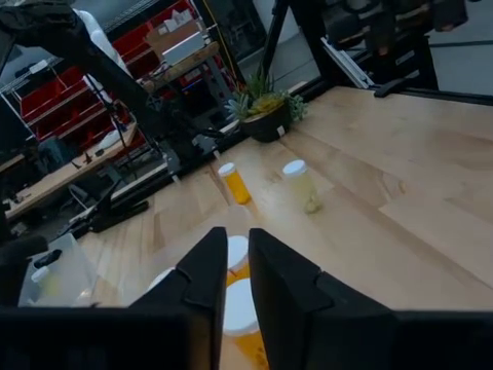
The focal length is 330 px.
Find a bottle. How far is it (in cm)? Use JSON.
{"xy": [300, 183], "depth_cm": 38.6}
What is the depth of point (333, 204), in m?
0.393
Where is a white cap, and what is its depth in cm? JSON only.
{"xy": [241, 322], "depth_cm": 21.6}
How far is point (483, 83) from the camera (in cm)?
194.3
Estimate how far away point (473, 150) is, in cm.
34.6
